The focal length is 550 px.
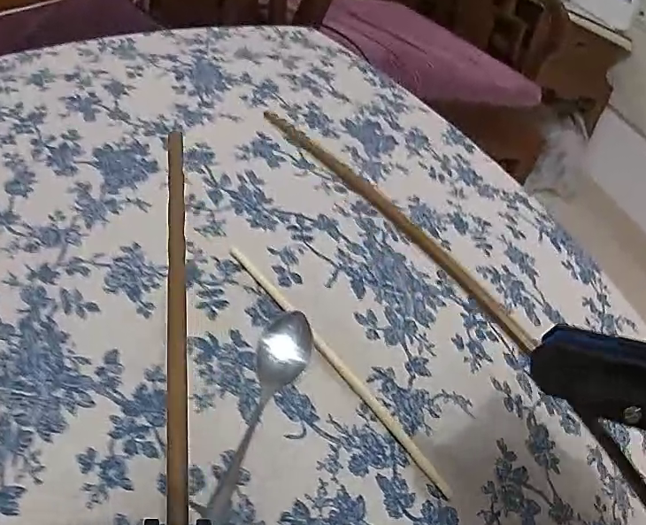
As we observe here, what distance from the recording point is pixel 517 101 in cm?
111.2

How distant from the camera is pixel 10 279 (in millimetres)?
283

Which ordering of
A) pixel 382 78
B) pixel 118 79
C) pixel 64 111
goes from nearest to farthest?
pixel 64 111
pixel 118 79
pixel 382 78

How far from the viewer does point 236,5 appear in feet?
2.399

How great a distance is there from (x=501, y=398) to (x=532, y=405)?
25 millimetres

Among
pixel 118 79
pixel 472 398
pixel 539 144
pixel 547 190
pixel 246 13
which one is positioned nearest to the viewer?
pixel 472 398

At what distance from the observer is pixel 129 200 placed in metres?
0.359

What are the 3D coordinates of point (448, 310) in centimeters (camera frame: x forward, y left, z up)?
(35.7, -8.4, -2.8)

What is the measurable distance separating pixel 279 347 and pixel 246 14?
628 mm

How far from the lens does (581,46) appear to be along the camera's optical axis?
1386 millimetres

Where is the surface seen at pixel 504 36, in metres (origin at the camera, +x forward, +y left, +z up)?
(1.271, -0.491, 0.594)

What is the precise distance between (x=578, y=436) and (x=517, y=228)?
20.3 cm

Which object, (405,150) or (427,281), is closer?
(427,281)

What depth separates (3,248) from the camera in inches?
11.80

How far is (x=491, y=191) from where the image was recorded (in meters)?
0.500

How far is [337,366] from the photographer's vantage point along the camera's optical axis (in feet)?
0.964

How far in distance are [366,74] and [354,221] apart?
0.314 meters

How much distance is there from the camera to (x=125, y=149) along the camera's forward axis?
1.331 ft

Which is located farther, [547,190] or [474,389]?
[547,190]

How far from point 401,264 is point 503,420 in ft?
0.417

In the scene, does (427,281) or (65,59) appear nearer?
(427,281)

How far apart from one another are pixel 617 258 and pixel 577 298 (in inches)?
52.26

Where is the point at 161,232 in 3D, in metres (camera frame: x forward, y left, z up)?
(0.341, 0.102, 0.021)
